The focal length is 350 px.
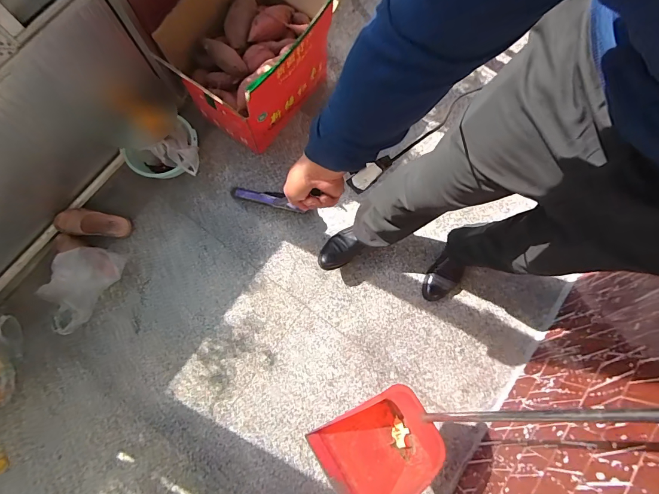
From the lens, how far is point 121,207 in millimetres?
1351

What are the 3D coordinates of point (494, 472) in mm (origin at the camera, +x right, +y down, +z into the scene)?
(461, 628, 971)

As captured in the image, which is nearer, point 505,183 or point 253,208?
point 505,183

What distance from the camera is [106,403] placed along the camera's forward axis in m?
1.15

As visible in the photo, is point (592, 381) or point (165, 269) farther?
point (165, 269)

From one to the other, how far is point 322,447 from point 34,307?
1.17 metres

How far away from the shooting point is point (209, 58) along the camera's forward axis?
3.854 ft

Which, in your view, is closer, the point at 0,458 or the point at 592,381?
the point at 592,381

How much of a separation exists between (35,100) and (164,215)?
1.586 ft

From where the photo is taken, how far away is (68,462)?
1.11 meters

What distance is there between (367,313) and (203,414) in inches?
25.03

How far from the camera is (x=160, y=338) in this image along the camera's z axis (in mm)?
1188

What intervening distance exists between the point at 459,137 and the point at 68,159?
1.30 meters

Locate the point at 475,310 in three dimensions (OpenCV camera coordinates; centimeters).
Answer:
(51.0, 22.1, 121.9)

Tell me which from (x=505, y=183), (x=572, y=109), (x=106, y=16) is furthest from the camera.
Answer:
(x=106, y=16)

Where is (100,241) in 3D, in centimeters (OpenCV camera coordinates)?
(-80.7, -1.8, 122.5)

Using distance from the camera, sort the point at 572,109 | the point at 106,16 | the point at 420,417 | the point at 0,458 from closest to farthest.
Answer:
the point at 572,109, the point at 420,417, the point at 106,16, the point at 0,458

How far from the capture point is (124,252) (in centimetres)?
123.9

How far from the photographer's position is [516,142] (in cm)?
52.8

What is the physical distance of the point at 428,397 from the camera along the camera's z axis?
3.793ft

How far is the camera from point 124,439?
1.12 metres

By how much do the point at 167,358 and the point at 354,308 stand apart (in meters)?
0.66

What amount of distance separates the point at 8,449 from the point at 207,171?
3.662 feet
